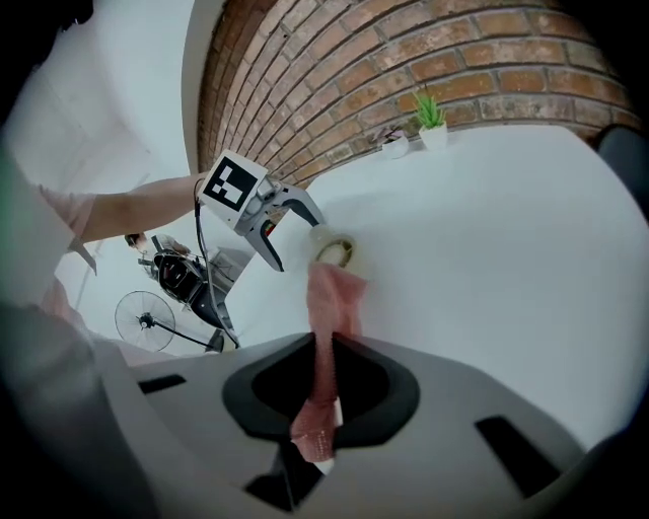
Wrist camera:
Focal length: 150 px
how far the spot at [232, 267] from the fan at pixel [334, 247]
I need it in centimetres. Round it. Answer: 169 cm
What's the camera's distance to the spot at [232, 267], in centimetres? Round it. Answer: 156 cm
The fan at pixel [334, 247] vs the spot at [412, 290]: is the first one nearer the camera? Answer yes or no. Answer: No
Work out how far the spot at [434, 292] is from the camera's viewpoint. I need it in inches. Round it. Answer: 5 in
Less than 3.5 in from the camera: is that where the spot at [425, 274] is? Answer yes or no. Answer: No
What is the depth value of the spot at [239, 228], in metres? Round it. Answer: 0.21 m
